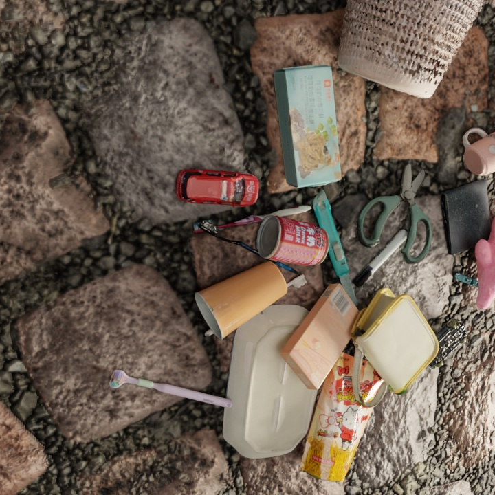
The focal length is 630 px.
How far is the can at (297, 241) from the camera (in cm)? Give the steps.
Edge pixels: (256, 234), (327, 251)
Physical span ≈ 11.1 cm
Span in the image = √((327 - 256)² + (251 - 234)²) = 73 px
Distance from the camera = focal length × physical span / span in the image = 630 × 11.1 / 73 = 95.8 cm
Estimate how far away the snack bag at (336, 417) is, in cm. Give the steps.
Edge pixels: (363, 360), (320, 479)
Physical span ≈ 21.7 cm
Span in the image = √((363 - 320)² + (479 - 360)²) = 127 px
Distance from the camera = focal length × physical span / span in the image = 630 × 21.7 / 127 = 107.6 cm
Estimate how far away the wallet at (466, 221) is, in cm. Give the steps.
Edge pixels: (466, 184), (466, 250)
Physical span ≈ 11.9 cm
Span in the image = 250 - 184 = 66 px
Distance from the camera = focal length × physical span / span in the image = 630 × 11.9 / 66 = 113.6 cm
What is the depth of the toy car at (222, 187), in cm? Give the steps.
Edge pixels: (176, 185), (259, 190)
Physical span ≈ 12.0 cm
Span in the image = √((259 - 176)² + (190 - 185)²) = 83 px
Distance from the camera = focal length × physical span / span in the image = 630 × 12.0 / 83 = 91.1 cm
